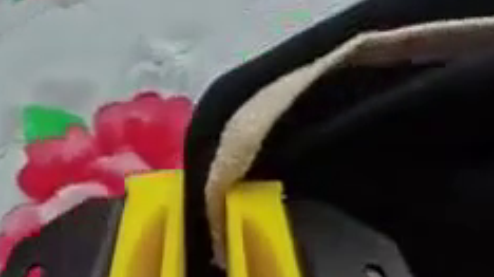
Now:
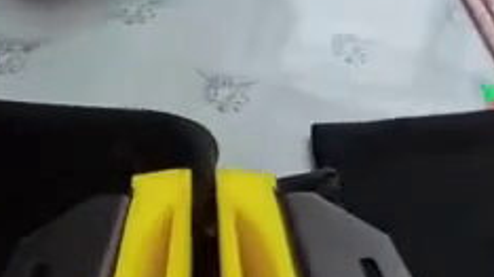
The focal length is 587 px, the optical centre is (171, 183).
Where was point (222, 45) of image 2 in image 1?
out of view
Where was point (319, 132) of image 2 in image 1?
out of view
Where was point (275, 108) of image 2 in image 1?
out of view
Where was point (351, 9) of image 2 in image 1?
out of view
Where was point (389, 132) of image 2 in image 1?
out of view
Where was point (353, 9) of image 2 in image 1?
out of view
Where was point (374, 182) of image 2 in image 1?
out of view
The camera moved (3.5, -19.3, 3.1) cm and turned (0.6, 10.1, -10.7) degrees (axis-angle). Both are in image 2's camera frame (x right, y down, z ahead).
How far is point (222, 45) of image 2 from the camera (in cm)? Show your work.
Match in image 1: out of view, so can't triangulate
Depth by eye ≈ 47.5 cm
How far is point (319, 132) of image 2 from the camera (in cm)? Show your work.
Match in image 1: out of view, so can't triangulate
Depth by eye ≈ 42.2 cm
